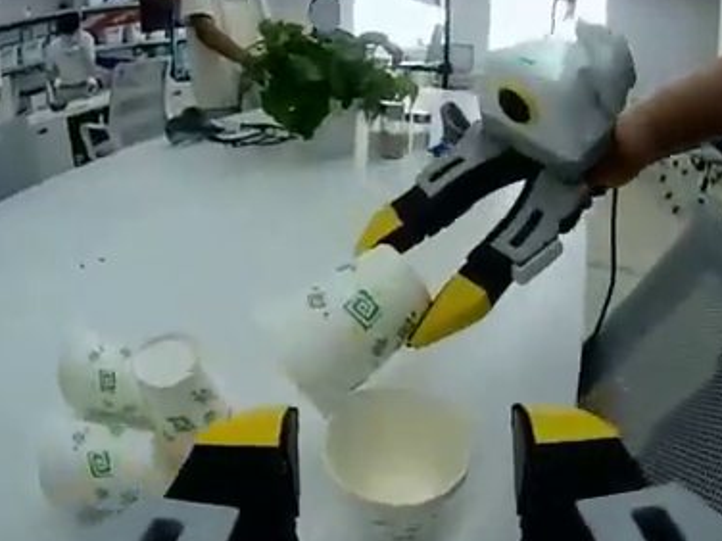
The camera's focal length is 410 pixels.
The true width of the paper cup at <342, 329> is 5 centimeters.
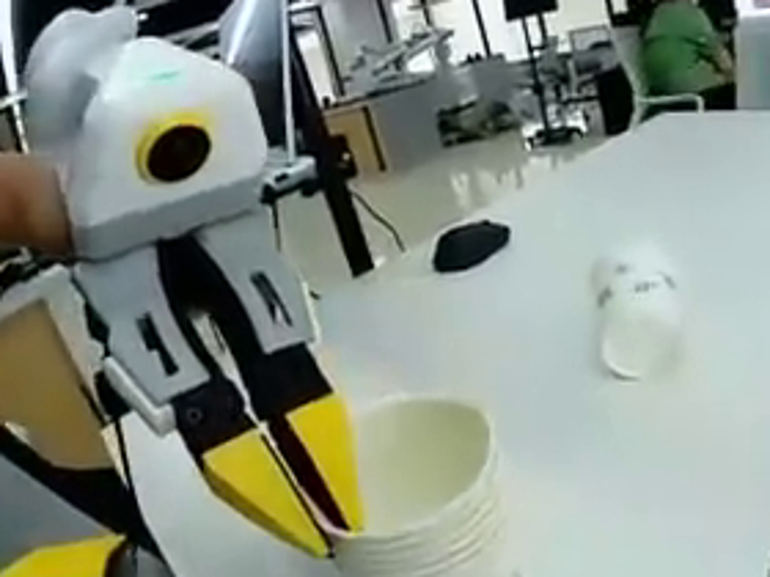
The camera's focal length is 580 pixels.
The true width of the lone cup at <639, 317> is 6 centimeters.
